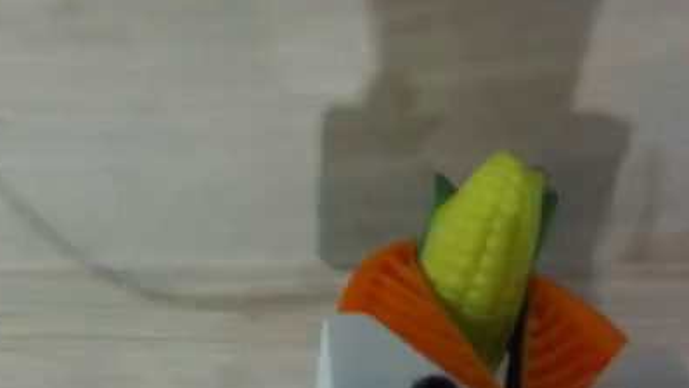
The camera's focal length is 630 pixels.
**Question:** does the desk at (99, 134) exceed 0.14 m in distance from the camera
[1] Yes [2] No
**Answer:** [1] Yes

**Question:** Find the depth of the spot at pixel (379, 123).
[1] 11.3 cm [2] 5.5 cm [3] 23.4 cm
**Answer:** [3] 23.4 cm

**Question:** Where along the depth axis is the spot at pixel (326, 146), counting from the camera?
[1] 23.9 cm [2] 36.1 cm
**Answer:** [1] 23.9 cm

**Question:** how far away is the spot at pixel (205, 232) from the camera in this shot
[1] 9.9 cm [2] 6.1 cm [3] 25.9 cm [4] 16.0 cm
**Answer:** [3] 25.9 cm

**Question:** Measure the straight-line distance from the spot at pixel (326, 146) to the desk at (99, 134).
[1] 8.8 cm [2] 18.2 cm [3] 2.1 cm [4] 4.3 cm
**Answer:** [1] 8.8 cm

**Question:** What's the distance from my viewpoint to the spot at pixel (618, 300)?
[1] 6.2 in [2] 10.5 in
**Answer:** [2] 10.5 in

